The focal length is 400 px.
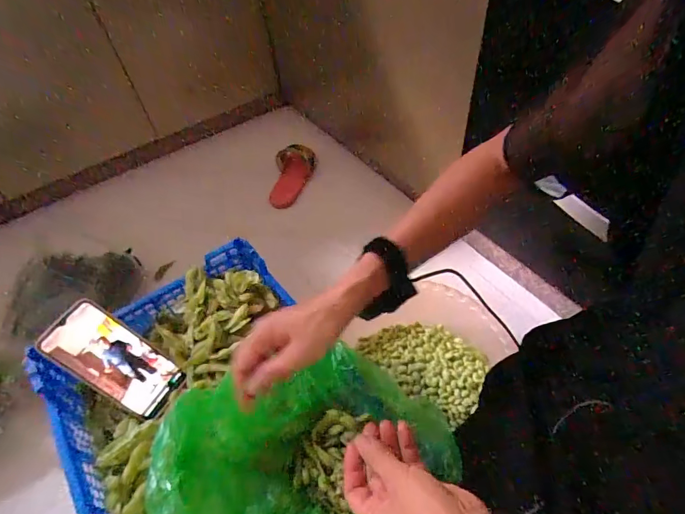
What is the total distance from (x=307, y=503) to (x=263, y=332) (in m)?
0.199

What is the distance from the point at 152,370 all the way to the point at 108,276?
1.406 feet

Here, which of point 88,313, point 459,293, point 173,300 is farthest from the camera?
point 459,293

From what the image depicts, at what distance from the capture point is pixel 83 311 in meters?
0.492

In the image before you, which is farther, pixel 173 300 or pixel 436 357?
pixel 436 357

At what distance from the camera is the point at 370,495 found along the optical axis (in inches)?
13.08

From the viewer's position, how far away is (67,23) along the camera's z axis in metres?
0.638

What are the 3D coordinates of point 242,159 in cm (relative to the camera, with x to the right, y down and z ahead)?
(-25.2, -24.7, 101.7)

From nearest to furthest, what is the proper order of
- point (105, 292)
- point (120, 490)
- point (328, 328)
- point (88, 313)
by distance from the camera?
1. point (328, 328)
2. point (120, 490)
3. point (88, 313)
4. point (105, 292)

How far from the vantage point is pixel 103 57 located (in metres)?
0.699

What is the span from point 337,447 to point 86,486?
26.7cm

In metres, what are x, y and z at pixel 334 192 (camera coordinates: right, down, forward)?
(-0.021, -0.177, 1.110)

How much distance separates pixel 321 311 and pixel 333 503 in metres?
0.221

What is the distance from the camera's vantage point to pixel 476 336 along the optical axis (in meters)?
0.724

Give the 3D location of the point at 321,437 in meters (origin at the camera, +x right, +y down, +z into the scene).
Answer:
(-0.024, 0.208, 0.459)

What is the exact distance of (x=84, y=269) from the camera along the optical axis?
2.690 ft

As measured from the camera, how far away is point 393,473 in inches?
11.99

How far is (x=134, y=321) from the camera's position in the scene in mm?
542

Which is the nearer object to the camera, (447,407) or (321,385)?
(321,385)

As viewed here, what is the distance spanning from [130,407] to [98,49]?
0.586 metres

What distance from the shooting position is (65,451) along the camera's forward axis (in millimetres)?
433

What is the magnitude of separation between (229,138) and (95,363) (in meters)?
0.628

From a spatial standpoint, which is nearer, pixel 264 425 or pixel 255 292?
pixel 264 425
